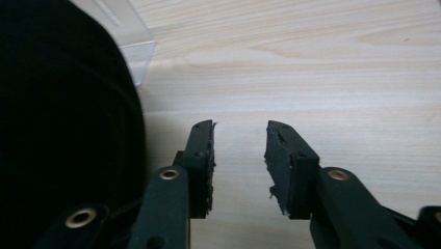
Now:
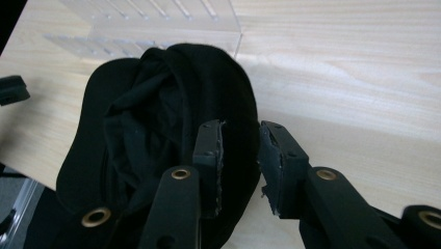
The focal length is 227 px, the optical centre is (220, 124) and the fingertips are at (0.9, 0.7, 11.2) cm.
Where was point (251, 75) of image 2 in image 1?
[165, 79]
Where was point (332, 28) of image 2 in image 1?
[251, 17]
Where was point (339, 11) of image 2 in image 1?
[256, 2]
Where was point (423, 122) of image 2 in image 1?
[380, 87]
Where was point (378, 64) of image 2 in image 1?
[307, 38]
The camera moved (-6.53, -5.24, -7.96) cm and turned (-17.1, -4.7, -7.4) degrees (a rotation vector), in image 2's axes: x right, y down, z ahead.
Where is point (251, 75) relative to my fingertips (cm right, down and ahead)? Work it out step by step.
Same point in image 1: (165, 79)
Lens distortion: small
Corrected for the turn = (165, 79) rotated by (17.1, 4.7, 7.4) degrees = (191, -3)
Parallax in y = -3 - 75 = -78 px
Pixels from centre = -3 - 124 = -127 px
Depth = (focal length * move down - pixels from centre * move ahead) / parallax = (227 * (-5.24) - (-127) * (-7.96)) / (-78) = (-1189.48 - 1010.92) / (-78) = -2200.4 / (-78) = 28.2 cm
Right of the camera = (x - centre x) * depth / focal length = (251 - 220) * 28.2 / 227 = 3.9 cm
Down from the camera = (y - centre y) * depth / focal length = (75 - 124) * 28.2 / 227 = -6.1 cm
From the fingertips = (right, down, depth) - fingertips = (3.9, -6.1, 28.2) - (0.9, 0.7, 11.2) = (3.0, -6.8, 17.0) cm
Is that point where the fingertips would close? no
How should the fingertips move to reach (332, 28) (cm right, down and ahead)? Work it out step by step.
Same point in image 1: (251, 17)
Lens distortion: small
Corrected for the turn = (251, 17) rotated by (17.1, 4.7, 7.4) degrees = (302, -78)
Parallax in y = -78 - 28 = -106 px
Pixels from centre = -78 - 124 = -202 px
Depth = (focal length * move down - pixels from centre * move ahead) / parallax = (227 * (-5.24) - (-202) * (-7.96)) / (-106) = (-1189.48 - 1607.92) / (-106) = -2797.4 / (-106) = 26.4 cm
Right of the camera ~ 13.2 cm
Down from the camera ~ -11.3 cm
From the fingertips = (right, down, depth) - fingertips = (13.2, -11.3, 26.4) - (0.9, 0.7, 11.2) = (12.3, -12.0, 15.2) cm
Is that point where the fingertips would close? no
